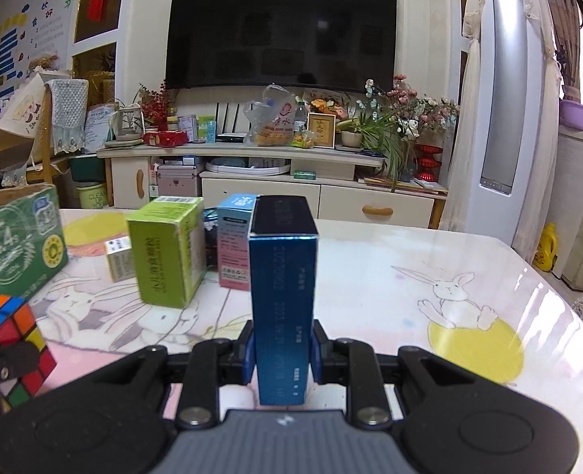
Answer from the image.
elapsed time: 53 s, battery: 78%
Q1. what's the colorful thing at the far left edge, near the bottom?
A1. a rubik's cube style puzzle

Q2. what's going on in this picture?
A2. a black gripper is in front of a dark blue box on a white table with other small boxes, with a tv and a cluttered cabinet in the background.

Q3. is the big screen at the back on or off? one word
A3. off

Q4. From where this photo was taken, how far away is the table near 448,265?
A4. 35.4 cm

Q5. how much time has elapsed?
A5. 53 s

